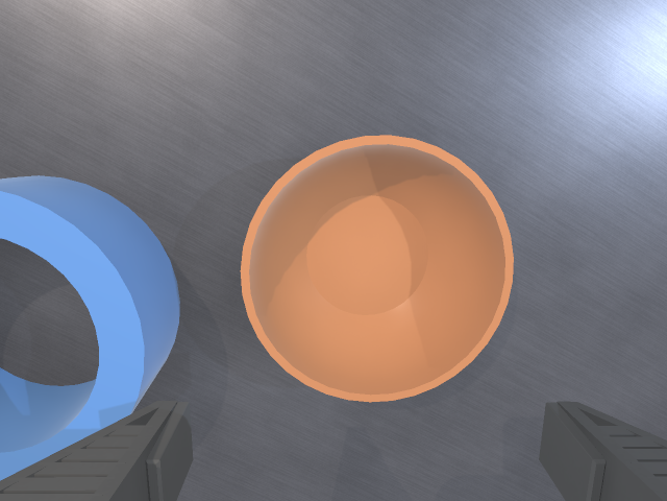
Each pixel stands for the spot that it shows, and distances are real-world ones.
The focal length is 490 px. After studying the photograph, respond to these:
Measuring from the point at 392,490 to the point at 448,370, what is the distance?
8.7 centimetres

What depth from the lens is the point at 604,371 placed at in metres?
0.228

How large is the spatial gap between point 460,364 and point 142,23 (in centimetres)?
17.6

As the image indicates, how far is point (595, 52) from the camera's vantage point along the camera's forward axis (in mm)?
198

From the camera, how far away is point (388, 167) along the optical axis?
187 mm

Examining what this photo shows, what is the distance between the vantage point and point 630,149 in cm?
20.7

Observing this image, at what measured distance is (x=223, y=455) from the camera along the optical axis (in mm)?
225

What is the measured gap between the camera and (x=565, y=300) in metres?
0.219

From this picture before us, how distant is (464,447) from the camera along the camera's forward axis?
23.2cm

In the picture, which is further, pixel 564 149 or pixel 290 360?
pixel 564 149

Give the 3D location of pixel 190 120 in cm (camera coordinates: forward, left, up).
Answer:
(19.4, 5.7, 5.1)

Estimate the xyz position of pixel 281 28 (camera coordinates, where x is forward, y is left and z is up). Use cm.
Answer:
(18.9, 2.0, 8.5)

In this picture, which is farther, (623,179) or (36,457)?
(623,179)

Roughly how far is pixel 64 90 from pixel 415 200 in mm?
143

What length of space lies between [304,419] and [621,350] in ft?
0.489

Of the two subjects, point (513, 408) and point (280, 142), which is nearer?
point (280, 142)

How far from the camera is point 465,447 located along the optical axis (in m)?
0.232

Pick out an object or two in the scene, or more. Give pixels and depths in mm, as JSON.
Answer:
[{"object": "bowl", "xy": [376, 268], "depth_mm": 207}]
